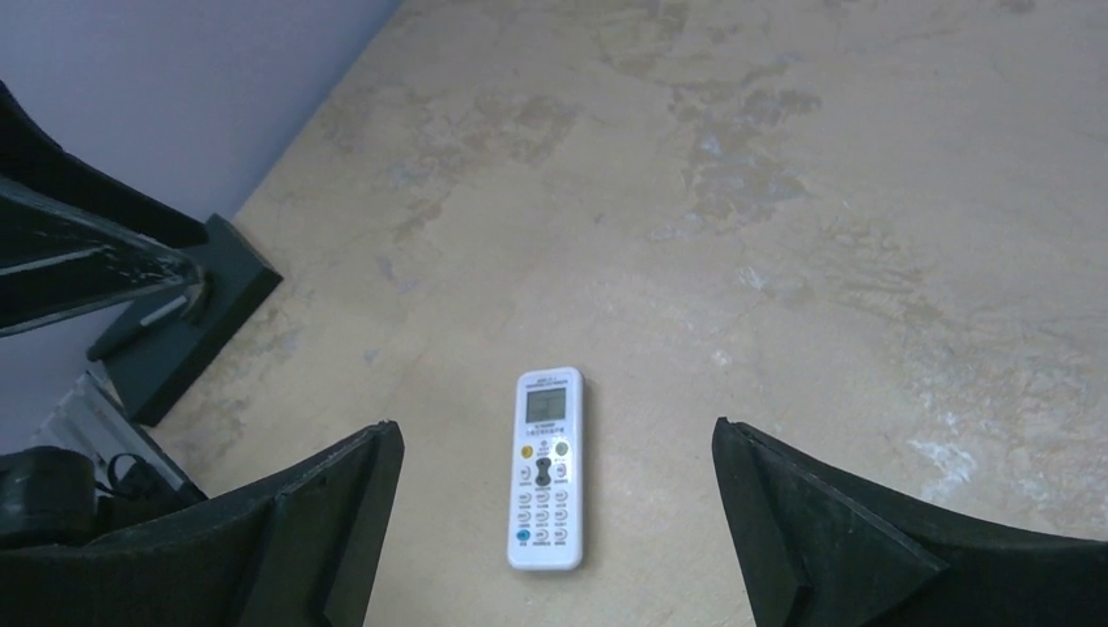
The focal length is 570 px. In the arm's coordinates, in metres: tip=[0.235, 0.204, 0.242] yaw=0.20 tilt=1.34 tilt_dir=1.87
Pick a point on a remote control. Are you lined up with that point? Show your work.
Remote control: pixel (548, 451)
Where the gripper would land, going straight down: (711, 540)
Gap right in the image ≈ -0.095 m
Gap up in the image ≈ 0.058 m
Image right, in the arm's axes = (cos(yaw), sin(yaw)) = (cos(0.20), sin(0.20)) = (0.980, 0.199)
Image up, in the arm's axes = (-sin(yaw), cos(yaw)) = (-0.199, 0.980)
Move = gap right · image right + gap up · image up = -0.095 · (0.980, 0.199) + 0.058 · (-0.199, 0.980) = (-0.105, 0.038) m
New position = tip + move = (0.235, 0.204) + (-0.105, 0.038) = (0.130, 0.242) m
Distance to move = √((-0.105)² + 0.038²) = 0.112 m
Lined up (within 0.02 m)? 0.112 ≥ 0.02, so no
